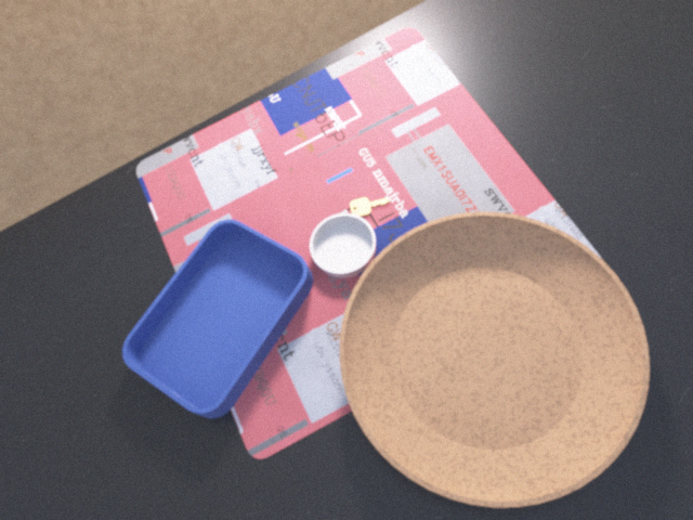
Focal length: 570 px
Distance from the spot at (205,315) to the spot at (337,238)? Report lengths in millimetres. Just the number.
164

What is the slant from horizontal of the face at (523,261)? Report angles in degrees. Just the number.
27

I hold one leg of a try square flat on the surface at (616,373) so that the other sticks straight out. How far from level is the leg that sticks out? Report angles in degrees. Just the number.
57

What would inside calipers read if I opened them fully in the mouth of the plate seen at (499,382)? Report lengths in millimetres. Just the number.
265

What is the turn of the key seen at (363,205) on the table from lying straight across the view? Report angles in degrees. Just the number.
11

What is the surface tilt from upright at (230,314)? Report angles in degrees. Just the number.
90

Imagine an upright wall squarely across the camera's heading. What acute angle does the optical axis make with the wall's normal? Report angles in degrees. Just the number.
65

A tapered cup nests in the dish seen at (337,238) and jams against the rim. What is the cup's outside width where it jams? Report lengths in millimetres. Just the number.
65

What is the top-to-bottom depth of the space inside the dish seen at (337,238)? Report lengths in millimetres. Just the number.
13

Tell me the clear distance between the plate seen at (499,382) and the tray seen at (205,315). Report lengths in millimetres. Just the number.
52

